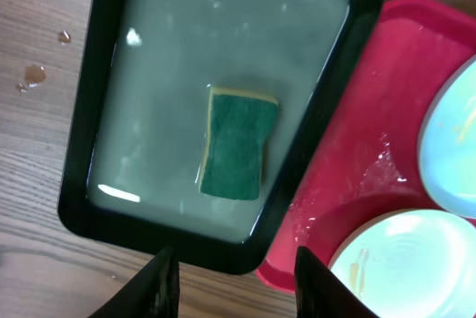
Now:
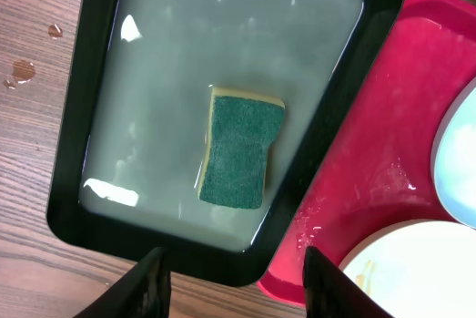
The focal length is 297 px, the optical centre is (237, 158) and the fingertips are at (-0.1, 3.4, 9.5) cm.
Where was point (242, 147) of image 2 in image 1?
[239, 142]
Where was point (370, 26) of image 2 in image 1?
[355, 28]
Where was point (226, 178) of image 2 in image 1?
[224, 171]
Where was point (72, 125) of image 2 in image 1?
[81, 124]
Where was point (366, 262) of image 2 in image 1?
[359, 252]
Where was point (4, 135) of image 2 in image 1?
[16, 135]
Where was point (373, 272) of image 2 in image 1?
[367, 261]
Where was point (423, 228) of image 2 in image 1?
[411, 217]
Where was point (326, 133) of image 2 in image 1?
[317, 127]
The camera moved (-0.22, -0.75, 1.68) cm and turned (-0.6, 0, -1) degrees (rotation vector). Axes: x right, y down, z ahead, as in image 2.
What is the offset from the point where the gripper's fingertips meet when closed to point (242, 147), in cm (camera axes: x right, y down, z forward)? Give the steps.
Same point in image 1: (239, 142)
Lens distortion: small
Corrected for the turn = (239, 142) rotated by (0.6, 0, 1) degrees = (239, 139)
Shift in y = 139 − 147 = -8 px, too small to triangulate
Depth by eye ≈ 22.5 cm
Right of the camera = (x − centre x) × depth / focal length = (242 − 237) × 22.5 / 297 = 0.4 cm
Down from the camera = (y − centre y) × depth / focal length = (147 − 158) × 22.5 / 297 = -0.8 cm
Offset = (right, down, depth) − fingertips = (0.4, -0.8, 22.5) − (-0.1, 3.4, 9.5) = (0.5, -4.2, 13.0) cm
Between the fingers? no
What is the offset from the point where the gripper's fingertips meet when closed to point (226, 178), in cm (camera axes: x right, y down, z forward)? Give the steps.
Same point in image 1: (224, 171)
Lens distortion: small
Corrected for the turn = (224, 171) rotated by (0.6, 0, 1) degrees = (224, 168)
Shift in y = 168 − 178 = -10 px
Pixels from centre = 168 − 158 = 10 px
Depth = (focal length × move down − pixels from centre × move ahead) / shift = (297 × (-0.75) − 10 × 1.68) / (-10) = (-222.75 − 16.8) / (-10) = -239.55 / (-10) = 24.0 cm
Right of the camera = (x − centre x) × depth / focal length = (226 − 237) × 24.0 / 297 = -0.9 cm
Down from the camera = (y − centre y) × depth / focal length = (178 − 158) × 24.0 / 297 = 1.6 cm
Offset = (right, down, depth) − fingertips = (-0.9, 1.6, 24.0) − (-0.1, 3.4, 9.5) = (-0.8, -1.8, 14.5) cm
Between the fingers? no
